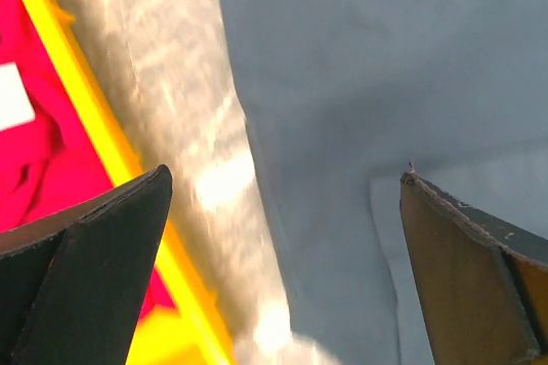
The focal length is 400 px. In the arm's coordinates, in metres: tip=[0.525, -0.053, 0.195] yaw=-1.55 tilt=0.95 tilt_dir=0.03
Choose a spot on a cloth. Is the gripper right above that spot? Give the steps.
Cloth: pixel (38, 168)
Going straight down, the gripper lands at: (296, 170)
Offset right in the picture ≈ -0.190 m
Offset up in the picture ≈ -0.001 m
Picture right, in the arm's axes = (cos(yaw), sin(yaw)) = (cos(-1.55), sin(-1.55)) = (0.021, -1.000)
Picture up, in the arm's axes = (-sin(yaw), cos(yaw)) = (1.000, 0.021)
Move = offset right * picture right + offset up * picture up = -0.190 * (0.021, -1.000) + (-0.001) * (1.000, 0.021) = (-0.005, 0.190) m
Goal = tip + move = (0.525, -0.053) + (-0.005, 0.190) = (0.520, 0.137) m
Distance to move = sqrt((-0.005)^2 + 0.190^2) = 0.190 m
Lined up (within 0.02 m)? 0.190 >= 0.02, so no
